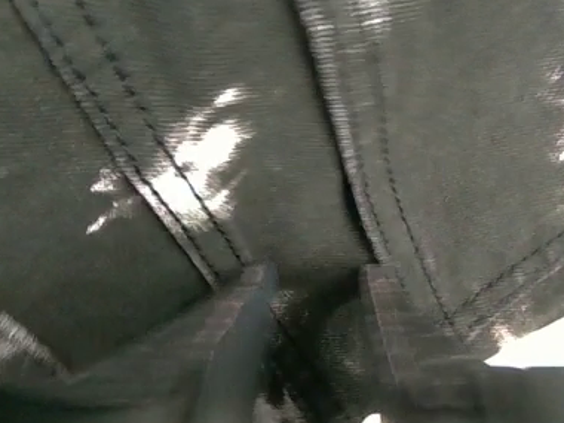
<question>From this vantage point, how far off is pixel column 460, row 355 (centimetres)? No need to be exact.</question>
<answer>9 centimetres</answer>
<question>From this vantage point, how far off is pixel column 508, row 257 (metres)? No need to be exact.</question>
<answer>0.17 metres</answer>
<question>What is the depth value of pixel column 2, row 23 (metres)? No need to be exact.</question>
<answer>0.11 metres</answer>
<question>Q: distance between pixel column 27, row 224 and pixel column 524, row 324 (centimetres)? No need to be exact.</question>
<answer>14 centimetres</answer>
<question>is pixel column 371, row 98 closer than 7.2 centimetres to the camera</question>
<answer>No</answer>
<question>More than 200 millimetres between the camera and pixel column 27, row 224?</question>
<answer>No</answer>
